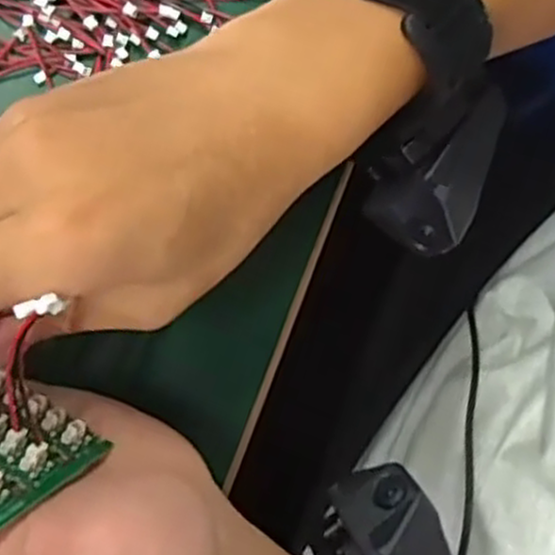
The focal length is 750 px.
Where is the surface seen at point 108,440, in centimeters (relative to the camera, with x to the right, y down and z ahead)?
(-5.1, 4.7, 23.1)

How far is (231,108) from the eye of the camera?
202 millimetres

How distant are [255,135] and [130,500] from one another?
100 mm

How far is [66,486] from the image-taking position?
20.9cm

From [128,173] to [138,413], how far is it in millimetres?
94

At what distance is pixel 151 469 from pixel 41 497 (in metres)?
0.03

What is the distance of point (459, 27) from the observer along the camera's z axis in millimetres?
234

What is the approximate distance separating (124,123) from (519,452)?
280 millimetres

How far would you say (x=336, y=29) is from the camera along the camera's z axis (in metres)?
0.22

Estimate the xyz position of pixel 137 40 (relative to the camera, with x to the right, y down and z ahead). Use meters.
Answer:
(-0.055, -0.092, 0.279)

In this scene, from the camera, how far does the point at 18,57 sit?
0.897ft

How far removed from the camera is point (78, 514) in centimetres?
19.6

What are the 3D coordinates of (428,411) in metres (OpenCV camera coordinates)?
(0.074, 0.065, 0.408)

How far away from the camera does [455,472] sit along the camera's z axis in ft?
1.26

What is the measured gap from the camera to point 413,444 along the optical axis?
1.325 feet

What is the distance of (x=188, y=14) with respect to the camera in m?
0.28
